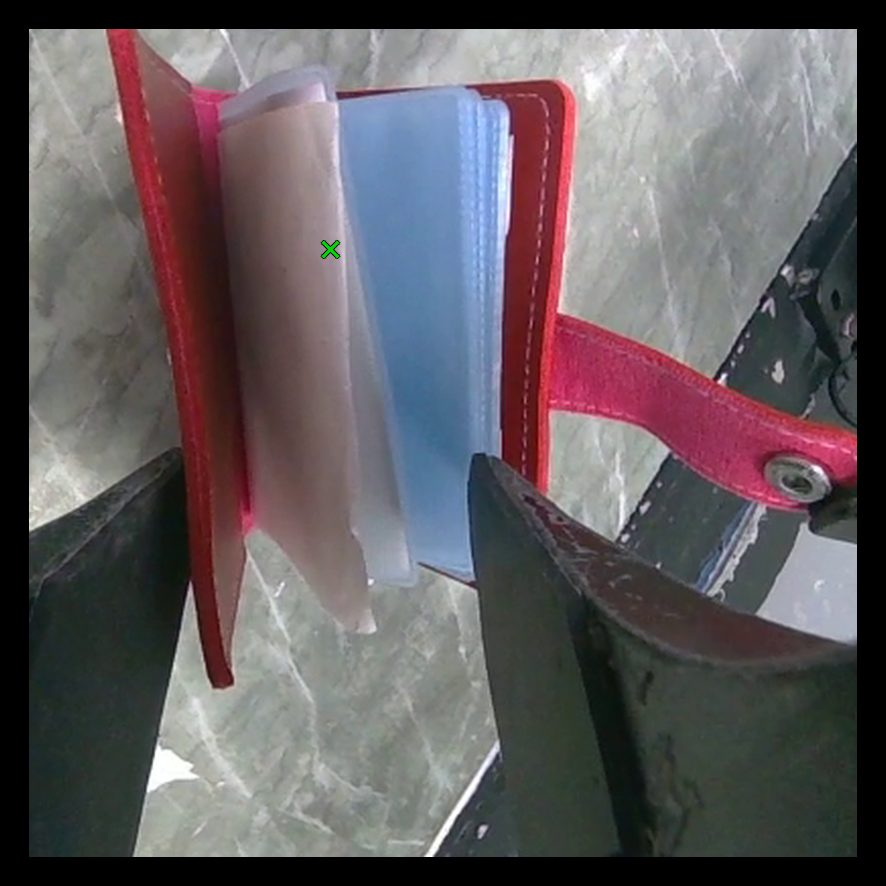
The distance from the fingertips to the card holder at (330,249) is 4.3 cm.
